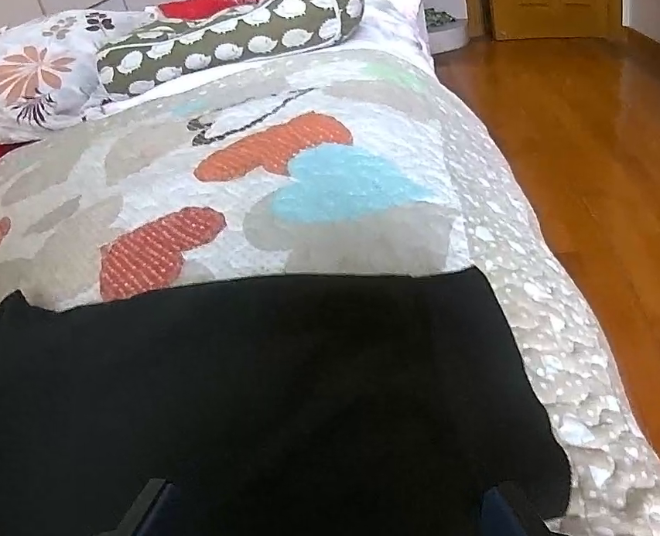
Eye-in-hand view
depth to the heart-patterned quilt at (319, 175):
12.2 in
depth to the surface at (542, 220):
43.0 in
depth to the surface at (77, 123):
27.2 in
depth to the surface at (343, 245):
10.2 in
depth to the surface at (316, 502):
5.2 in
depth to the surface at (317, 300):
7.7 in
